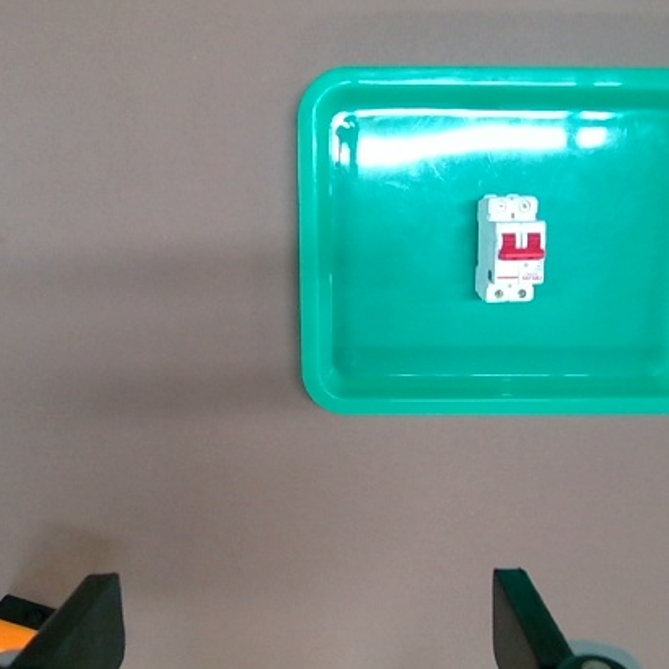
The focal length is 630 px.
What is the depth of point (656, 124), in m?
0.48
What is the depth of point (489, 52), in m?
0.47
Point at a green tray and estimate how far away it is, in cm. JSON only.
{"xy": [345, 368], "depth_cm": 53.1}
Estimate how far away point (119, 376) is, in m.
0.54
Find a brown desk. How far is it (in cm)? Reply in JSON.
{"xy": [150, 155], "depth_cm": 49.1}
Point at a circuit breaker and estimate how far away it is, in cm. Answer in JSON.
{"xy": [510, 251], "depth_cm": 44.3}
